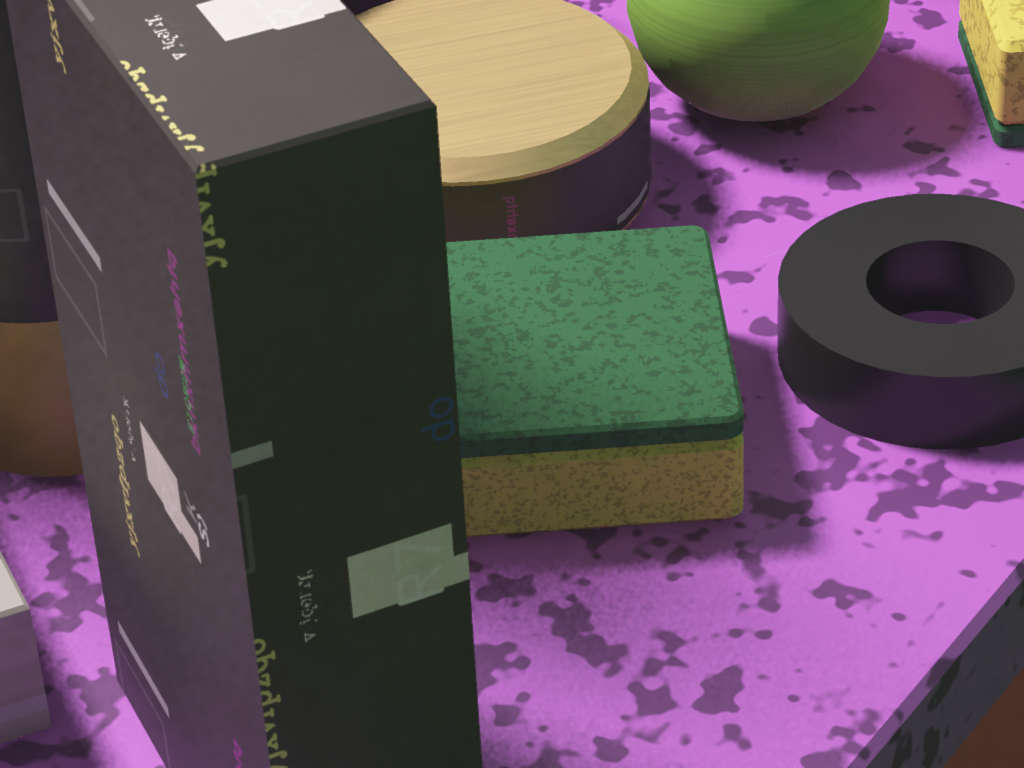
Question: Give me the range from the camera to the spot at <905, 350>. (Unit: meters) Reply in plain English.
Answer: From where the picture was taken, the spot at <905, 350> is about 0.634 m away.

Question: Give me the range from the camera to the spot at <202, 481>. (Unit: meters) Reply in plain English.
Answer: From where the picture was taken, the spot at <202, 481> is about 0.470 m away.

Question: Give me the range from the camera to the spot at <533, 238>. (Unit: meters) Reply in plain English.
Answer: From where the picture was taken, the spot at <533, 238> is about 0.660 m away.

